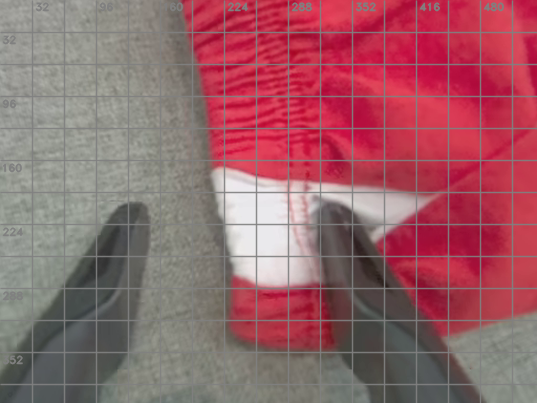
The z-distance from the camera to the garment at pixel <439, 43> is 9 cm.
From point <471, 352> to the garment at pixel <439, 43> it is 6 cm.
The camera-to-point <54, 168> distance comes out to 10 cm.
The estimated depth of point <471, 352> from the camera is 11 cm.
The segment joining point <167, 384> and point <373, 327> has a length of 4 cm.
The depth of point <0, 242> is 9 cm.
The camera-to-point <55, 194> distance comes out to 10 cm.
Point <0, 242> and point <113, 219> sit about 2 cm from each other.
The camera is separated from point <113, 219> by 9 cm.
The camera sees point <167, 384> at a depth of 9 cm.
